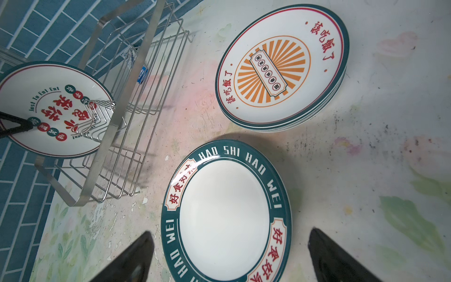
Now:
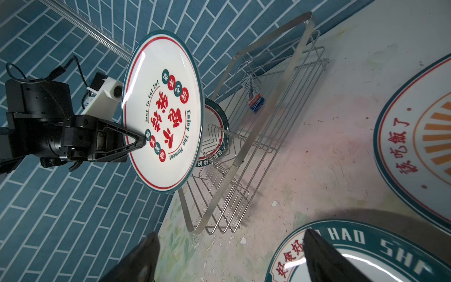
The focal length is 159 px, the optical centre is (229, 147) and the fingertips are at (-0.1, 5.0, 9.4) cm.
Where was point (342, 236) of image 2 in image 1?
[206, 155]
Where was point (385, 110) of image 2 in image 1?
[220, 66]
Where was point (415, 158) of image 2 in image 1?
[234, 93]
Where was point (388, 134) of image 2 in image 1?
[222, 81]
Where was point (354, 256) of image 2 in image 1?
[213, 164]
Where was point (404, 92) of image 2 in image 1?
[228, 53]
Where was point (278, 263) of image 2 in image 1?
[170, 195]
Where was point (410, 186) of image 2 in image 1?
[232, 110]
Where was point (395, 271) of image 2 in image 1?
[233, 162]
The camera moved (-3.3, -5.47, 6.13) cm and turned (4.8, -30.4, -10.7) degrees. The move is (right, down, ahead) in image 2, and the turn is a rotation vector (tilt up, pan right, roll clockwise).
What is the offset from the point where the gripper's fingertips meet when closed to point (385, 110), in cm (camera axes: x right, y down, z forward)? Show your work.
Same point in image 1: (220, 66)
Lens distortion: small
Without the rotation = (220, 66) rotated by (-4.8, 30.4, 10.7) degrees = (325, 80)
Parallax in x = 325 - 385 = -60 px
Pixels from centre = 325 - 229 = 96 px
Depth = (focal length * move right - pixels from centre * move ahead) / parallax = (159 * (-3.3) - 96 * 6.13) / (-60) = (-524.7 - 588.48) / (-60) = -1113.18 / (-60) = 18.6 cm
Right of the camera ~ 18.3 cm
Down from the camera ~ -4.1 cm
From the fingertips = (right, down, depth) - fingertips = (18.3, -4.1, 18.6) - (-0.1, 5.0, 9.4) = (18.4, -9.1, 9.2) cm
If I closed now, would that point be between the fingertips? no
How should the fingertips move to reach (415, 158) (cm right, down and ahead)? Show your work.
Same point in image 1: (234, 93)
Lens distortion: small
Without the rotation = (234, 93) rotated by (-4.8, 30.4, 10.7) degrees = (339, 110)
Parallax in x = 339 - 415 = -76 px
Pixels from centre = 339 - 229 = 110 px
Depth = (focal length * move right - pixels from centre * move ahead) / parallax = (159 * (-3.3) - 110 * 6.13) / (-76) = (-524.7 - 674.3) / (-76) = -1199 / (-76) = 15.8 cm
Right of the camera = (x - centre x) * depth / focal length = (415 - 229) * 15.8 / 159 = 18.5 cm
Down from the camera = (y - centre y) * depth / focal length = (158 - 147) * 15.8 / 159 = 1.1 cm
From the fingertips = (right, down, depth) - fingertips = (18.5, 1.1, 15.8) - (-0.1, 5.0, 9.4) = (18.6, -3.9, 6.4) cm
If I closed now, would that point be between the fingertips? no
